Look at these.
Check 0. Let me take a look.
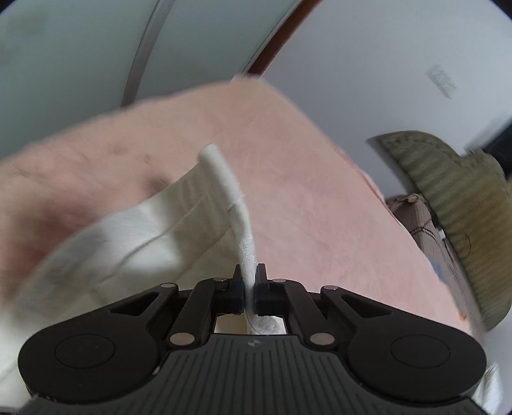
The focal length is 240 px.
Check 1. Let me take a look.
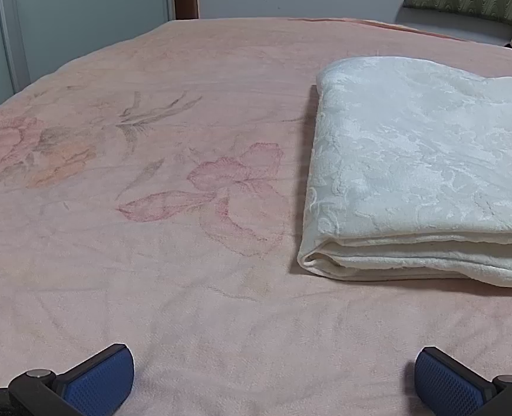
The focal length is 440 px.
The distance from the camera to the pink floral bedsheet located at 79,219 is 0.235m.
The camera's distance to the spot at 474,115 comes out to 0.287m.
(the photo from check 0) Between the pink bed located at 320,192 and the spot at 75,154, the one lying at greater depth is the pink bed located at 320,192.
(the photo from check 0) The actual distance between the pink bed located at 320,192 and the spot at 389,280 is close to 0.215m.
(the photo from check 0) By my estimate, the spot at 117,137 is 0.229m from the camera.
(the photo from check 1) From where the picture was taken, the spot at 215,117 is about 0.344m away.
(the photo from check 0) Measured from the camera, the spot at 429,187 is 1.177m away.
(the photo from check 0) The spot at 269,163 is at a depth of 0.343m.
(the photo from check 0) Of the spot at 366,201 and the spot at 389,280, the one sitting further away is the spot at 366,201.
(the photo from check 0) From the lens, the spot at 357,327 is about 0.063m away.
